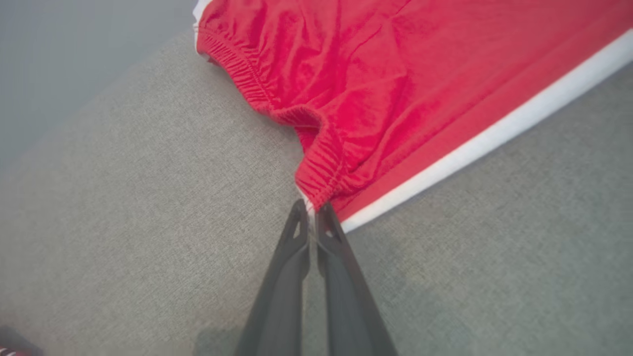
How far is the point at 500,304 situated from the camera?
131mm

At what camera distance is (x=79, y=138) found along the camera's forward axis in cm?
17.6

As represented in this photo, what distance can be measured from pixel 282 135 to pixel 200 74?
3.60 inches

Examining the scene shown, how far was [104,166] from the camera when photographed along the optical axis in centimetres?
16.3

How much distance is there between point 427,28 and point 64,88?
0.30 metres

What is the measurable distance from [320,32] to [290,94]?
0.05m

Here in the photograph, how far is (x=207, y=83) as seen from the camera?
0.593 feet

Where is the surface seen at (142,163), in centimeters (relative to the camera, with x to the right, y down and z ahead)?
(-11.8, -1.7, 16.0)

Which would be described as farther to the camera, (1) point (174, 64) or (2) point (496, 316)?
(1) point (174, 64)

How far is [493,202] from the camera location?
0.471 ft

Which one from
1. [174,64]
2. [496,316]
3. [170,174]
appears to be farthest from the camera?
[174,64]

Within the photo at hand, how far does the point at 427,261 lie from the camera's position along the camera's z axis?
0.14 m

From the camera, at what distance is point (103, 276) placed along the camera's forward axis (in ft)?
0.45

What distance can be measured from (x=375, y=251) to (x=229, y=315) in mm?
85

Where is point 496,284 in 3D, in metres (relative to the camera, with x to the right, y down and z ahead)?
(0.101, 0.054, 0.133)

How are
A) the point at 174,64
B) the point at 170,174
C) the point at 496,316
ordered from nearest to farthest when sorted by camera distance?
1. the point at 496,316
2. the point at 170,174
3. the point at 174,64

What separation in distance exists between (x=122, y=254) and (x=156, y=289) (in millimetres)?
32

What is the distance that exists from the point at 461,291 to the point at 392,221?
0.174ft

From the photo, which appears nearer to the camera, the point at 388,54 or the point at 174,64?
the point at 388,54

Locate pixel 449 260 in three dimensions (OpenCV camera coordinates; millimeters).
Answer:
(75, 41, 136)

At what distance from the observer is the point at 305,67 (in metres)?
0.14

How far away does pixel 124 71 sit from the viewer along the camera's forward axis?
0.20 metres

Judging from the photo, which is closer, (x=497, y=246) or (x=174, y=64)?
(x=497, y=246)
